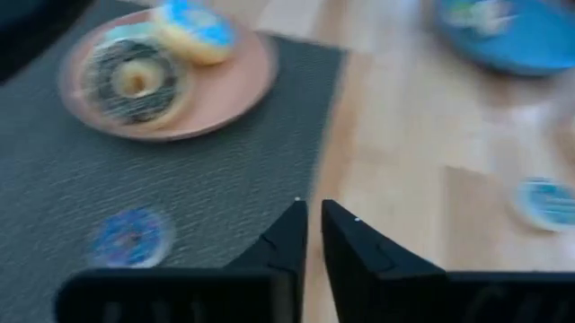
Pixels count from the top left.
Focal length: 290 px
- point (314, 41) observed depth: 37.7 cm
- sensor-to-point (36, 250) distance: 20.7 cm
- point (429, 213) depth: 25.4 cm
